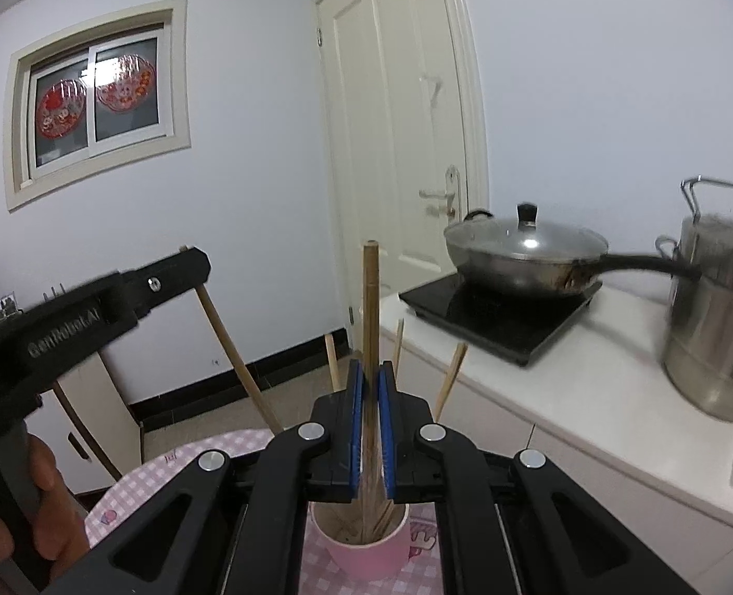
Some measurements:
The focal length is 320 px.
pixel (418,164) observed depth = 1034 millimeters.
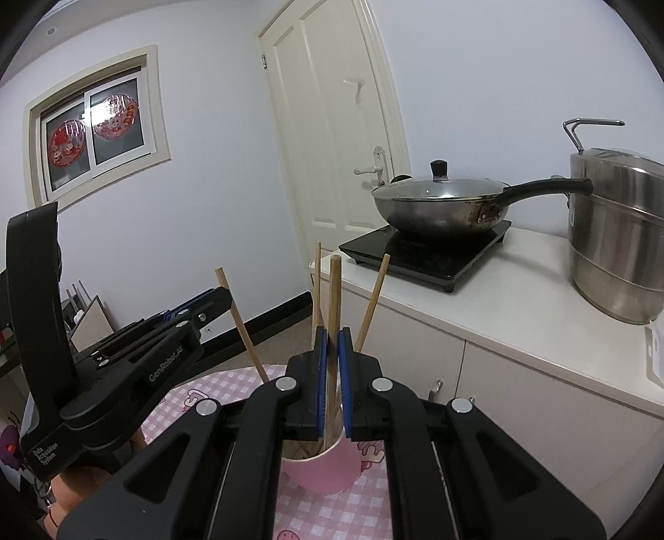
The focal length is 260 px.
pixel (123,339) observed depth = 121 millimeters.
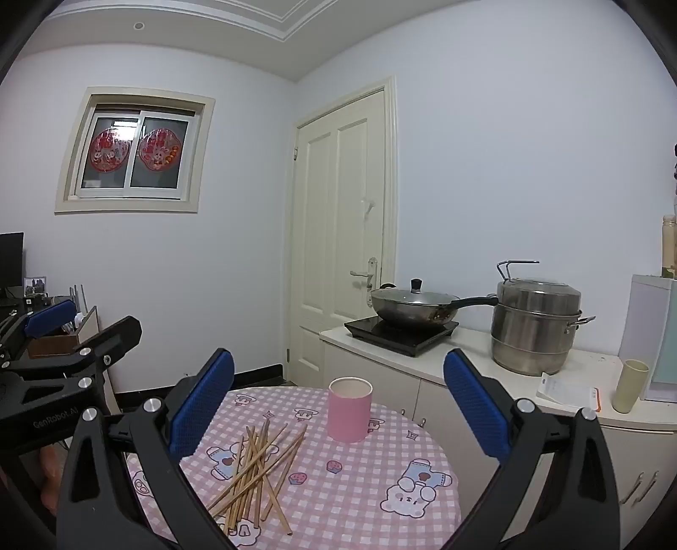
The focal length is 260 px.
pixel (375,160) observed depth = 1282 millimeters.
